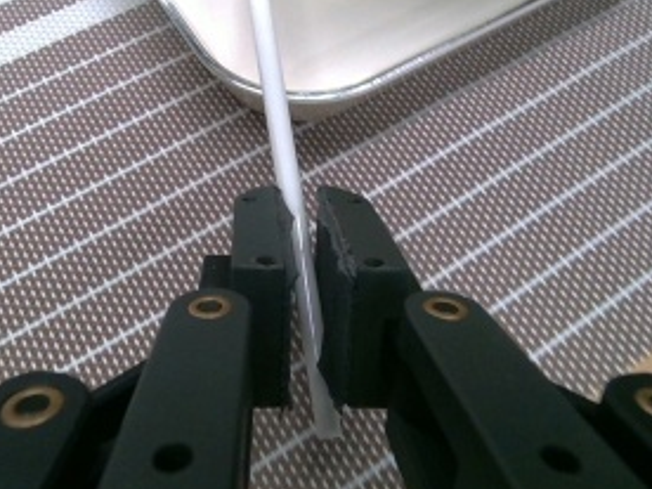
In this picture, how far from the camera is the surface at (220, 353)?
About 63 mm.

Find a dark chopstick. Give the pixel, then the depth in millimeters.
No dark chopstick visible.

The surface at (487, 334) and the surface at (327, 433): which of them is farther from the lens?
The surface at (327, 433).

